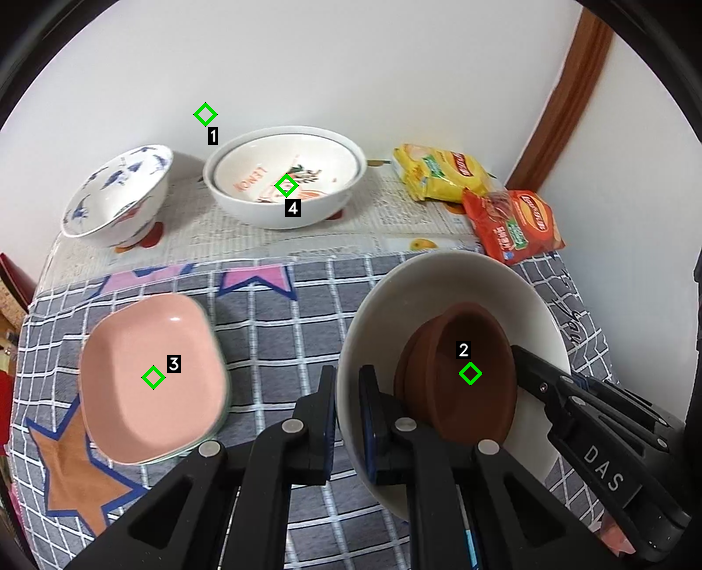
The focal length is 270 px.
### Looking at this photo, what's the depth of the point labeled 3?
19.1 centimetres

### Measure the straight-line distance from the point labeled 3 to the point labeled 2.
24.7 centimetres

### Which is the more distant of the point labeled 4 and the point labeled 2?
The point labeled 4

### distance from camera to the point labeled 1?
27.4 centimetres

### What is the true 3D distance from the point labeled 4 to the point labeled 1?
17.1 centimetres

